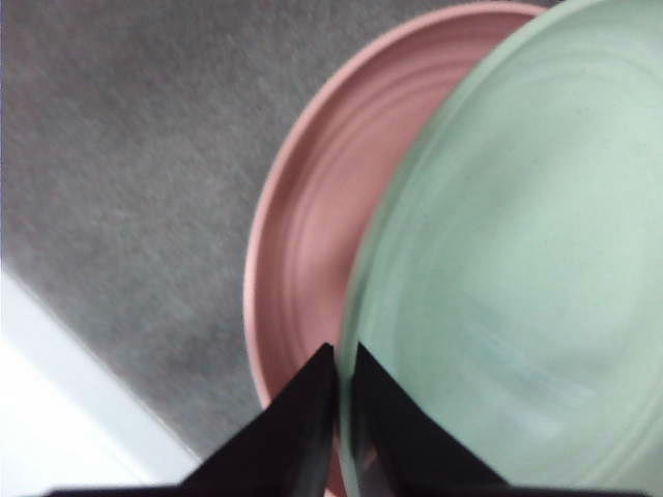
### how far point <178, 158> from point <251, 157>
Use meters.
Around 0.027 m.

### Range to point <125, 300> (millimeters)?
Somewhere near 175 mm.

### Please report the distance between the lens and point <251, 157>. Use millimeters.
That's 181 mm.

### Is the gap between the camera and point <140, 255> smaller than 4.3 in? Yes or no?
No

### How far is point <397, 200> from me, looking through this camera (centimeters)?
Estimated at 11.5 cm.

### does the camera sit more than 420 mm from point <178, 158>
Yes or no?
No

